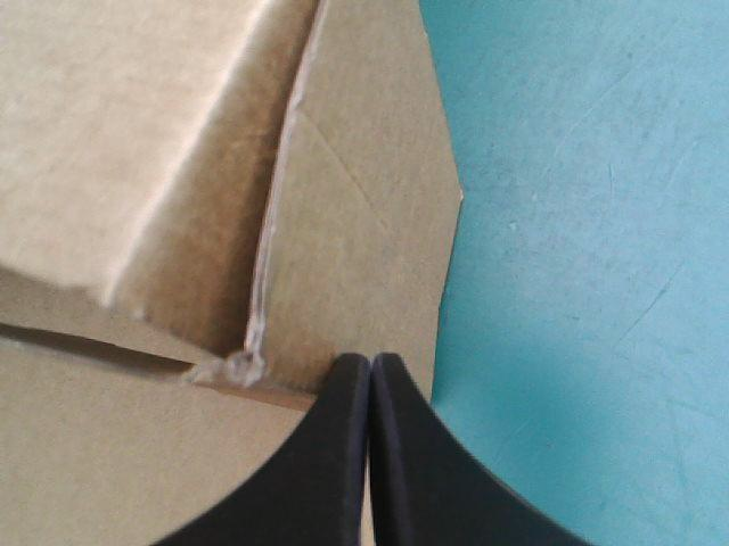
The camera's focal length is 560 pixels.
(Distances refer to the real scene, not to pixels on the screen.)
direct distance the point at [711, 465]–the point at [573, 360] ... 6 cm.
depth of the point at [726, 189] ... 24 cm.
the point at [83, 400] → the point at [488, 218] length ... 24 cm.
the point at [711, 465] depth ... 23 cm.
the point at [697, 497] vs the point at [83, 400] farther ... The point at [83, 400].
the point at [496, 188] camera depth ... 27 cm.
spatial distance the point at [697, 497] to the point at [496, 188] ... 15 cm.
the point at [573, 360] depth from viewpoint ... 25 cm.
